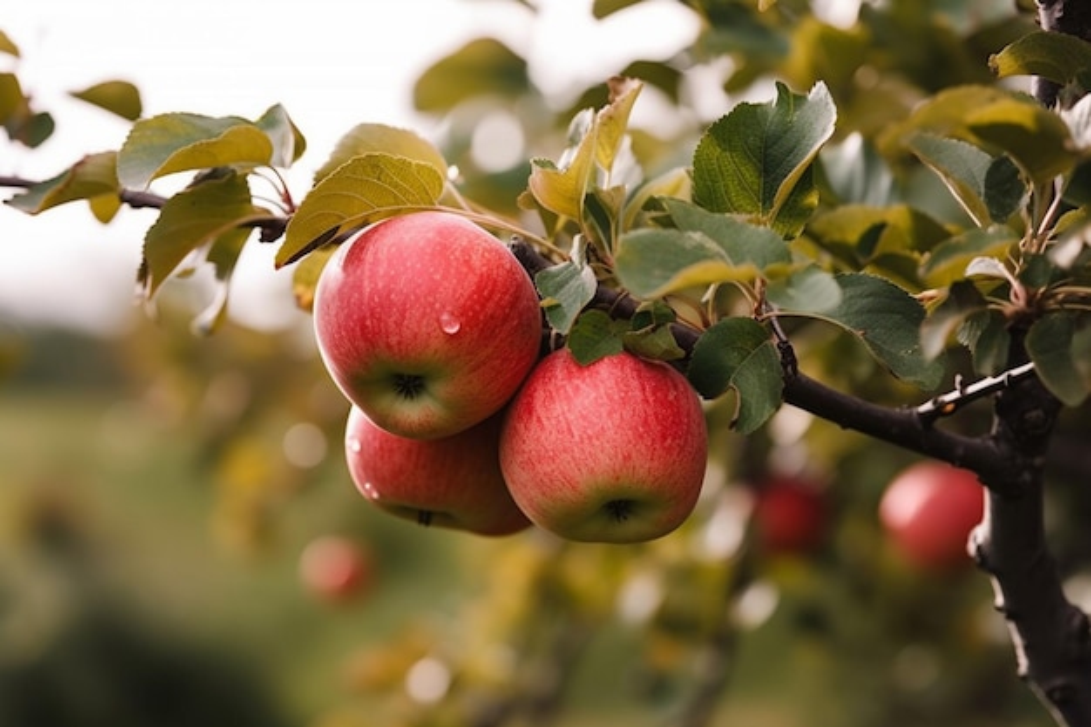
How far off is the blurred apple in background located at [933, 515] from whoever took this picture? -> 119.8 cm
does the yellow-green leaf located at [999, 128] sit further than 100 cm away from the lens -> nope
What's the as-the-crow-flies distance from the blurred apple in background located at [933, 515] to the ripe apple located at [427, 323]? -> 66.5 cm
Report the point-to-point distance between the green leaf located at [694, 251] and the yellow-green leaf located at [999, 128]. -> 10.3 cm
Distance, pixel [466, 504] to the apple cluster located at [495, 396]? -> 6.4 cm
